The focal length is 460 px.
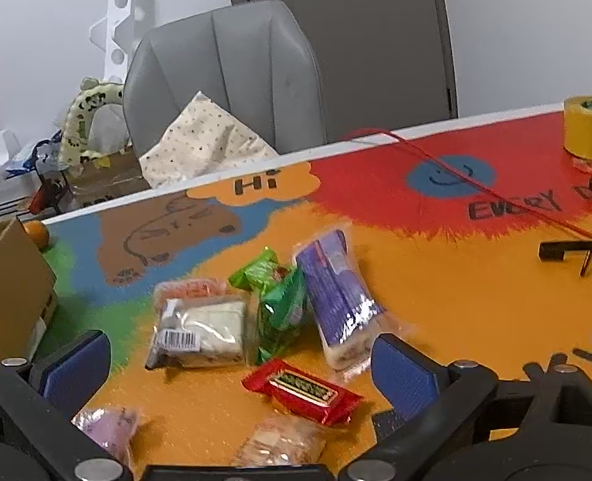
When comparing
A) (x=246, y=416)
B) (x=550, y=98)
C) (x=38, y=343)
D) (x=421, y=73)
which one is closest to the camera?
(x=246, y=416)

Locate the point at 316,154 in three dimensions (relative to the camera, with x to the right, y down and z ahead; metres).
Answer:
(0.026, -0.107, 0.578)

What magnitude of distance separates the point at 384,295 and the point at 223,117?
0.779m

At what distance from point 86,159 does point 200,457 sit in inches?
65.31

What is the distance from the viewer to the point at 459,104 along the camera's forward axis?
195.6cm

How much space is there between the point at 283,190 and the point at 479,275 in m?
0.250

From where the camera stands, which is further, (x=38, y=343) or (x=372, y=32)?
(x=372, y=32)

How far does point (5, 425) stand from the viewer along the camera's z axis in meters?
0.067

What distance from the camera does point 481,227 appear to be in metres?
0.387

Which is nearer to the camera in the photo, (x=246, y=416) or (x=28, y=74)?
(x=246, y=416)

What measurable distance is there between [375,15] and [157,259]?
1699 mm

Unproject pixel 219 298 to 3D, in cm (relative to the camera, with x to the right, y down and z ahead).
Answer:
(-5.6, 4.3, 33.8)

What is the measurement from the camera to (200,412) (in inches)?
11.33

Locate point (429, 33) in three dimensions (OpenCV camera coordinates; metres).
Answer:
(0.599, -0.879, 1.823)

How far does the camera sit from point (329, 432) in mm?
245

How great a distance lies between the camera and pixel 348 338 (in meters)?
0.286

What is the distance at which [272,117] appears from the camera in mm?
1054

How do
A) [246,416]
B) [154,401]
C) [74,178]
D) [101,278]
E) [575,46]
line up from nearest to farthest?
[246,416]
[154,401]
[101,278]
[575,46]
[74,178]

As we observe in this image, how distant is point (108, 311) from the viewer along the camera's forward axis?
0.397 meters

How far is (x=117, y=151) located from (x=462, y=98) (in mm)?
1465

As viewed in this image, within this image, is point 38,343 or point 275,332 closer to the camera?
point 275,332

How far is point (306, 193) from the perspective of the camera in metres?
0.497

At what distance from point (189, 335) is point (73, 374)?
0.715 feet
